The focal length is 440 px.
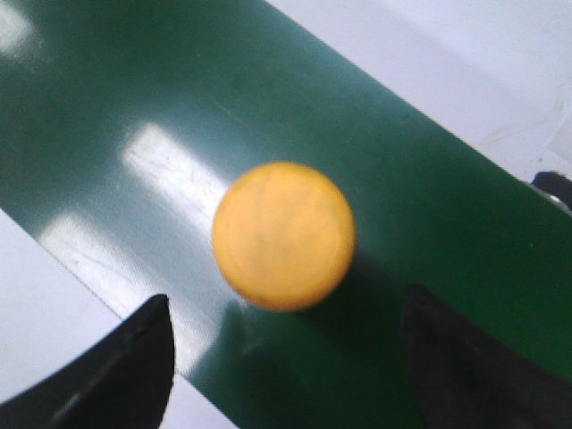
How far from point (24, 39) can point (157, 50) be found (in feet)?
0.217

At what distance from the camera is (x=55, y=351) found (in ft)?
0.834

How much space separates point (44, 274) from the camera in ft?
0.863

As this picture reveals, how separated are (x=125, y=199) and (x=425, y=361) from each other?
0.144m

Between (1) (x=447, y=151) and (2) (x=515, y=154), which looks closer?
(1) (x=447, y=151)

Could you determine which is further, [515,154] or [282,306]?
[515,154]

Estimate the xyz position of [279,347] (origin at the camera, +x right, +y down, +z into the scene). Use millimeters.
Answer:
(-2, 58, 179)

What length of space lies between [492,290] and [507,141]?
0.384ft

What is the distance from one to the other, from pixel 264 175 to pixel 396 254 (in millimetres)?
86

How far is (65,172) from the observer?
0.651ft

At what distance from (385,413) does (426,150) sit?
10.7 cm

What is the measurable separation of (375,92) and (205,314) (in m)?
0.120

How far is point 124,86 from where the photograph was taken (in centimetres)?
20.5

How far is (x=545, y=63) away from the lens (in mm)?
266

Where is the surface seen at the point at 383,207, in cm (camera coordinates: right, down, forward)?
(4.3, 0.1, 18.6)

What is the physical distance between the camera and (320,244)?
0.114 m

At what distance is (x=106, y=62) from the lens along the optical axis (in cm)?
20.8

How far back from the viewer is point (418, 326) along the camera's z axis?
4.00 inches

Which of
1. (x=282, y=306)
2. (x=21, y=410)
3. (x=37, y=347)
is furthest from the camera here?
(x=37, y=347)

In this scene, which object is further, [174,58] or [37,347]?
[37,347]

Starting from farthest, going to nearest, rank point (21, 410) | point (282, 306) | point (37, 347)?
point (37, 347)
point (282, 306)
point (21, 410)

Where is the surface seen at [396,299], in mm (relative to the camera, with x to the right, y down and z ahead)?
(46, 39, 179)

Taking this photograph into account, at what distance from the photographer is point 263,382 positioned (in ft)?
0.580
